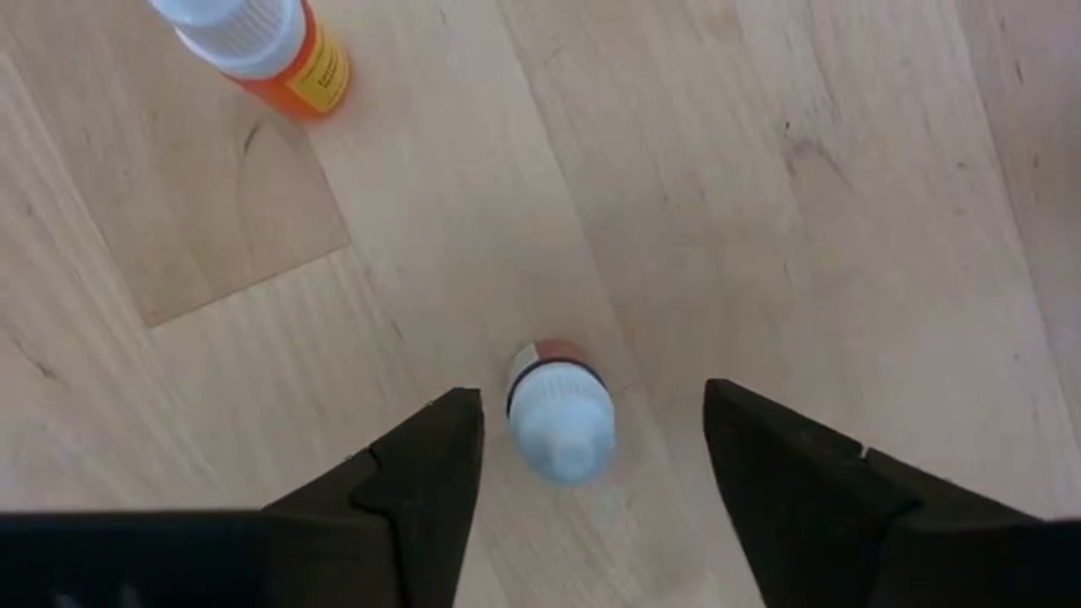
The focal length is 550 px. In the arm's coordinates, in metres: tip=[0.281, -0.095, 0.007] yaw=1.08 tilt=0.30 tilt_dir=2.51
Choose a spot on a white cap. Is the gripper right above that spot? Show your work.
White cap: pixel (561, 414)
Going straight down, the gripper lands at: (596, 398)
Gap right in the image ≈ -0.009 m
Gap up in the image ≈ 0.003 m
Image right, in the arm's axes = (cos(yaw), sin(yaw)) = (cos(1.08), sin(1.08)) = (0.471, 0.882)
Image up, in the arm's axes = (-sin(yaw), cos(yaw)) = (-0.882, 0.471)
Move = gap right × image right + gap up × image up = -0.009 × (0.471, 0.882) + 0.003 × (-0.882, 0.471) = (-0.007, -0.007) m
Target = tip + move = (0.281, -0.095) + (-0.007, -0.007) = (0.274, -0.102) m
Length of the move = √((-0.007)² + (-0.007)²) = 0.010 m
Lined up (within 0.02 m)? 0.010 < 0.02, so yes
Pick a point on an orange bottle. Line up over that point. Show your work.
Orange bottle: pixel (254, 41)
Going straight down, the gripper lands at: (596, 398)
Gap right in the image ≈ -0.053 m
Gap up in the image ≈ 0.058 m
Image right, in the arm's axes = (cos(yaw), sin(yaw)) = (cos(1.08), sin(1.08)) = (0.471, 0.882)
Image up, in the arm's axes = (-sin(yaw), cos(yaw)) = (-0.882, 0.471)
Move = gap right × image right + gap up × image up = -0.053 × (0.471, 0.882) + 0.058 × (-0.882, 0.471) = (-0.076, -0.019) m
Target = tip + move = (0.281, -0.095) + (-0.076, -0.019) = (0.205, -0.114) m
Length of the move = √((-0.076)² + (-0.019)²) = 0.078 m
Already lined up (within 0.02 m)? 0.078 ≥ 0.02, so no
